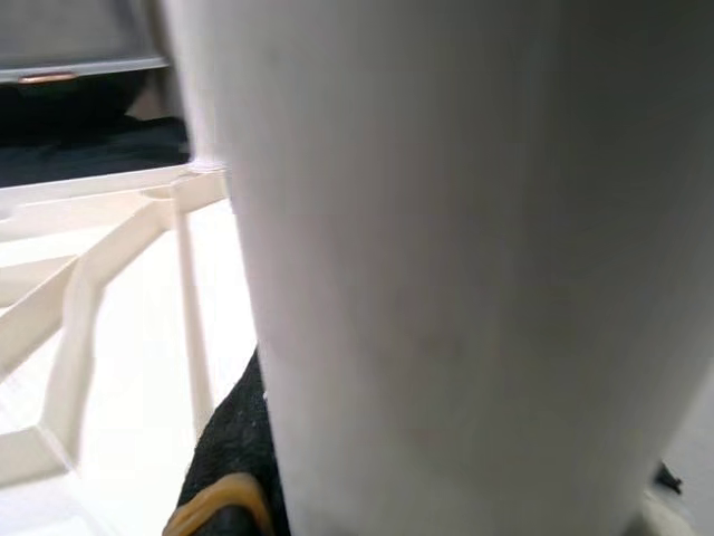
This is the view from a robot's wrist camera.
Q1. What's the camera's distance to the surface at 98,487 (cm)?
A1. 18.5 centimetres

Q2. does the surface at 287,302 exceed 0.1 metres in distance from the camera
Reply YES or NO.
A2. NO

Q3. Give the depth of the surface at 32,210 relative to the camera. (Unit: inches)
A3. 13.6 inches

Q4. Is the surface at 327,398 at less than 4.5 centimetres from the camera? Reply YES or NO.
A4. NO

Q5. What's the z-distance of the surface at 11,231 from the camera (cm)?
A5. 32.1 centimetres

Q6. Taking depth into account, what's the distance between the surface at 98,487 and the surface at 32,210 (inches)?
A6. 10.0 inches

